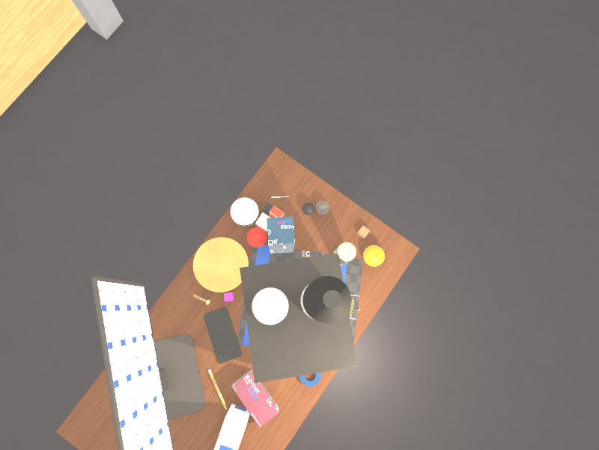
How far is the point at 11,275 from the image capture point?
1.922 meters

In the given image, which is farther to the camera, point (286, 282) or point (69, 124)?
point (69, 124)

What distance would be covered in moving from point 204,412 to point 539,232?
5.392ft

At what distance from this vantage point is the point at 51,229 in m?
1.963

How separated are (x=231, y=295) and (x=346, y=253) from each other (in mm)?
358

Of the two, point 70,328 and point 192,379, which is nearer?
point 192,379

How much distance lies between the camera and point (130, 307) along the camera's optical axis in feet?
3.525

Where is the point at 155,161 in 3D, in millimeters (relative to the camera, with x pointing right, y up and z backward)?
(-653, 287, -2034)

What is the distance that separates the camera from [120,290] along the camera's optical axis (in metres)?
1.035

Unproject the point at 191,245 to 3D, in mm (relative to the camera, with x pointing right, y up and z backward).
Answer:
(-476, -91, -1973)

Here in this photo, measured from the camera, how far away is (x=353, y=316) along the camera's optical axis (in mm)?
1338

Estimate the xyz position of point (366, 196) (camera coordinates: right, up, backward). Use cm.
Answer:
(30.5, 13.1, -204.2)

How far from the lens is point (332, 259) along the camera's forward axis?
108.7 cm

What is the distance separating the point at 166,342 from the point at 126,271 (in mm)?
756

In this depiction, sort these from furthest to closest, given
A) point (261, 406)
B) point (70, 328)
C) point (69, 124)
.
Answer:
point (69, 124)
point (70, 328)
point (261, 406)

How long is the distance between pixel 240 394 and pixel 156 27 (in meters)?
1.762

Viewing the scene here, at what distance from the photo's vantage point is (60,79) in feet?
6.840

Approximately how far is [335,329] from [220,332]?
1.334ft

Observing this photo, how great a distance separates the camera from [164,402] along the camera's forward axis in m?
1.171

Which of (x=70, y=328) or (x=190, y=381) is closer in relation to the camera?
(x=190, y=381)

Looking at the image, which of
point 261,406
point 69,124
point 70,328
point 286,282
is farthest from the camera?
point 69,124

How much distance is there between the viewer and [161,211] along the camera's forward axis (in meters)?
1.995

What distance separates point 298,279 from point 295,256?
289 millimetres
